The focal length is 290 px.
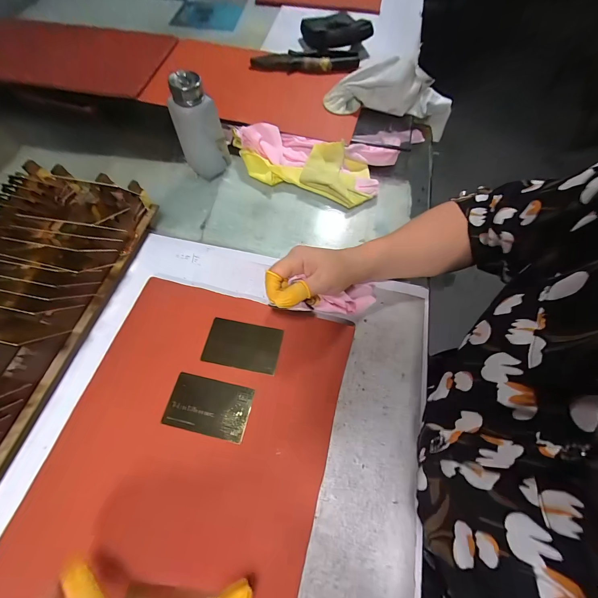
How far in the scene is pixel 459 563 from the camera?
168 millimetres

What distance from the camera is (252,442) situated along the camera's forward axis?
0.28 meters

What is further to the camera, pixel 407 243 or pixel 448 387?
pixel 407 243

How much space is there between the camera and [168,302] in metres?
0.35

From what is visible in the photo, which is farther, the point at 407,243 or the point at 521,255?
the point at 407,243

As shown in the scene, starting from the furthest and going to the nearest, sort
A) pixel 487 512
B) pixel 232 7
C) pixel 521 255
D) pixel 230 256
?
pixel 232 7 > pixel 230 256 > pixel 521 255 > pixel 487 512

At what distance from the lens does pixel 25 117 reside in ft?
1.97

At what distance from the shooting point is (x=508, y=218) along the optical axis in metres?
0.28

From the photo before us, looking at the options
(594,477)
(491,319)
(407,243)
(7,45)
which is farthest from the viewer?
(7,45)

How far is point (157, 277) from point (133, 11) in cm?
116.3

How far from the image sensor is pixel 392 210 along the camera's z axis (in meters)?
0.44

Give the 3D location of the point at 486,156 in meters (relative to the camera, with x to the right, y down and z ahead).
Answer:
(0.788, -0.599, 1.203)

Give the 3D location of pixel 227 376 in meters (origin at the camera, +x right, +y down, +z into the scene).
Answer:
(-0.078, 0.084, 0.312)

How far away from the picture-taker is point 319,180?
431mm

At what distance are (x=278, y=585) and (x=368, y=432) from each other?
0.15 m

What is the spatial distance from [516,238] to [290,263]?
0.703ft

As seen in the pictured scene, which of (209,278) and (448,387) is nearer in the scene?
(448,387)

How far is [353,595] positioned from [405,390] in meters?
0.18

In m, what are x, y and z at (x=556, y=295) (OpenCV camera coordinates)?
(0.167, -0.002, 0.186)

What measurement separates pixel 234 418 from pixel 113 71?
3.153 feet

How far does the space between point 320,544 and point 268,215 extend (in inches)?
15.46

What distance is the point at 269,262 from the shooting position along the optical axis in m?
0.39

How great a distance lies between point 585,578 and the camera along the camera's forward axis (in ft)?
0.38
